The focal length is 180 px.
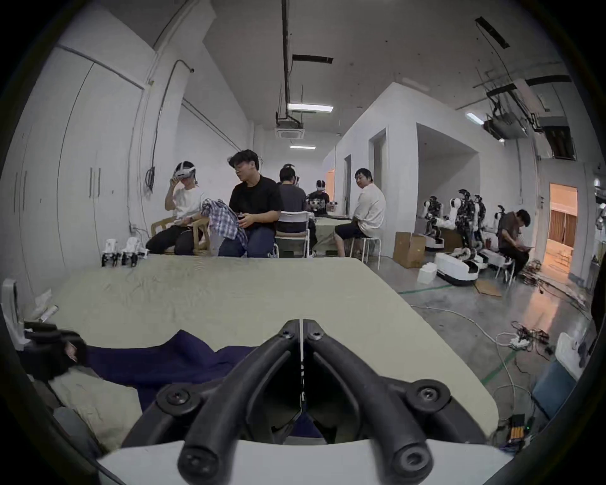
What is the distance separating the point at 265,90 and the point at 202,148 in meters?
3.725

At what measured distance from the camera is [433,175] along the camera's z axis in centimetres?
393.1

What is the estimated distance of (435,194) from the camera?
156.36 inches

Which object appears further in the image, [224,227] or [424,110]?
[424,110]

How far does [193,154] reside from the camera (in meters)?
3.672

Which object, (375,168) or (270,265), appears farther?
(375,168)

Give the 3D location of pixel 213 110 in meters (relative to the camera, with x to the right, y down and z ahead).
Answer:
(-2.794, -4.109, 4.134)

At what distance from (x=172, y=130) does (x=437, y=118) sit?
14.742 feet

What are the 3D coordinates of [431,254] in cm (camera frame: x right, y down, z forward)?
(258.7, 22.1, 301.2)

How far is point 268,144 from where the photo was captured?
26.306 ft

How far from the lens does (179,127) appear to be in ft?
9.268

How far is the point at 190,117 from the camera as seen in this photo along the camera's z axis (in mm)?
3100

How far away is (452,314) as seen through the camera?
1.138 meters

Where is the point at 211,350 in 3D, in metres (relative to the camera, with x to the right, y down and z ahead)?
(-0.219, 0.258, 0.343)

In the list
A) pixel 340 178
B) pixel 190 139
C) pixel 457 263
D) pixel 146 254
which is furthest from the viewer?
pixel 340 178

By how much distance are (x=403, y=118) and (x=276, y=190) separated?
2.561 m

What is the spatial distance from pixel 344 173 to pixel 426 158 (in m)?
2.608

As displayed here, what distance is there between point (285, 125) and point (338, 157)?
2190 millimetres

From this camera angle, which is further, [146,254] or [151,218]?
[151,218]

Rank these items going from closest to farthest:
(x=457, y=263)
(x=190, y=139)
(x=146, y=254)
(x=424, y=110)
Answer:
(x=146, y=254), (x=457, y=263), (x=424, y=110), (x=190, y=139)

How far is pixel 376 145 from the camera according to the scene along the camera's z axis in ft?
11.256

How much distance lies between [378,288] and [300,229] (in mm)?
1423

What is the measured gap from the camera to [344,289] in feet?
2.406
